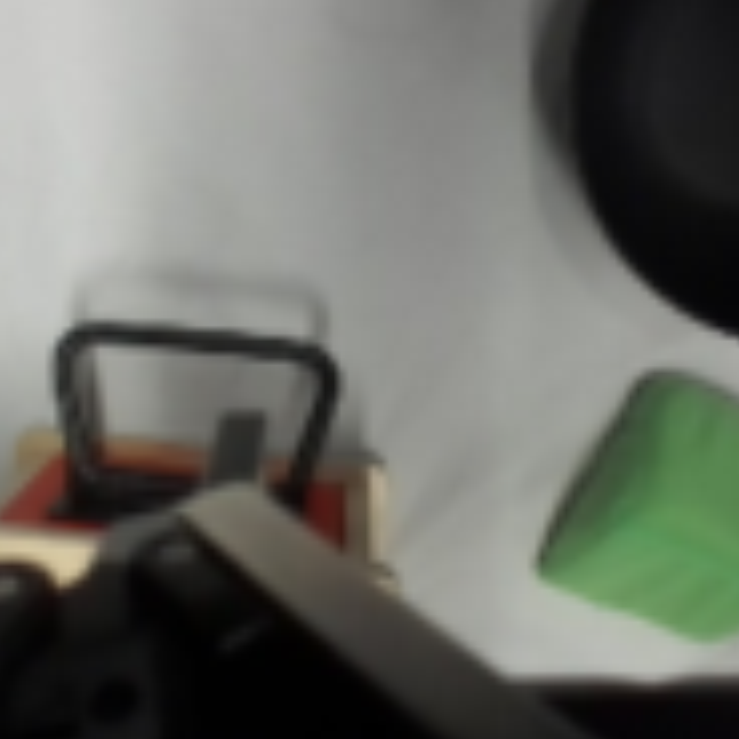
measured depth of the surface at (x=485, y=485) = 41.9 centimetres
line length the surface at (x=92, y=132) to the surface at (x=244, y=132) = 6.1 centimetres
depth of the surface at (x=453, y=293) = 39.8 centimetres
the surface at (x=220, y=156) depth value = 38.1 centimetres
